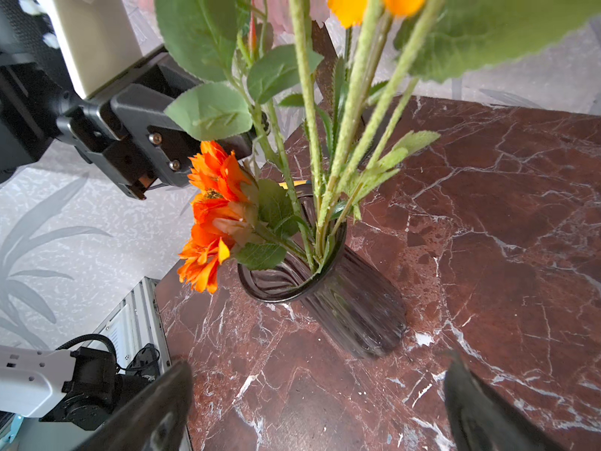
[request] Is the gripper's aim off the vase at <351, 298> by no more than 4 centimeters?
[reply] No.
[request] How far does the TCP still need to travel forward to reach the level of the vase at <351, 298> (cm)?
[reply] 11.6 centimeters.
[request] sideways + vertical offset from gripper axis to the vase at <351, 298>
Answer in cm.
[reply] Right: 3.0 centimeters and down: 6.8 centimeters.
